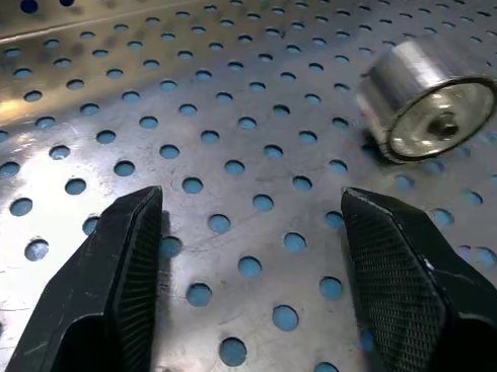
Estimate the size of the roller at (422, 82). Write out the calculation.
Real span: about 4.0 cm
Edges: (403, 43), (454, 146)
Span in the image = sqrt((454 - 403)^2 + (146 - 43)^2) = 115 px
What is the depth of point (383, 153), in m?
0.138
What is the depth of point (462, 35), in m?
0.207
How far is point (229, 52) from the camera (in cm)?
17.7
